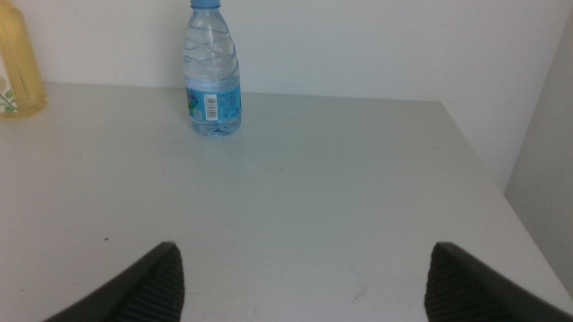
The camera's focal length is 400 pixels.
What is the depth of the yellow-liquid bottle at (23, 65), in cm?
53.6
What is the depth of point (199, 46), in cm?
46.9
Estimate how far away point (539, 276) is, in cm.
32.5
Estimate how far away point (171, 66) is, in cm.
62.8
